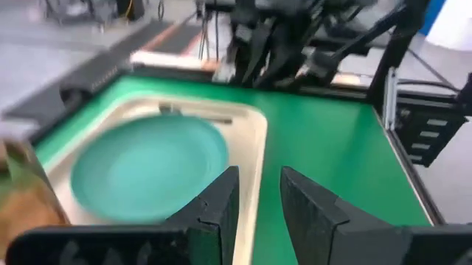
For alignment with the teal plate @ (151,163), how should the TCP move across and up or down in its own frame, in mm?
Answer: To center the teal plate @ (151,163) on the tool axis, the gripper moves 174 mm left and 147 mm down.
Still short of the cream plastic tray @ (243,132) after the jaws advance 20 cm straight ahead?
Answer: yes
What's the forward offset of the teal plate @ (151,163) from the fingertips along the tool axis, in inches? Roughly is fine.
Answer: The teal plate @ (151,163): 12 in.
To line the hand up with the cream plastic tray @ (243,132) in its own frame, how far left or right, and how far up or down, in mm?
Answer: Move the gripper 1 mm right and 126 mm down.
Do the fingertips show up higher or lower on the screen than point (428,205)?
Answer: The fingertips are higher in the camera image.
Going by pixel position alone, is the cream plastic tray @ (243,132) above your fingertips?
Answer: Yes.
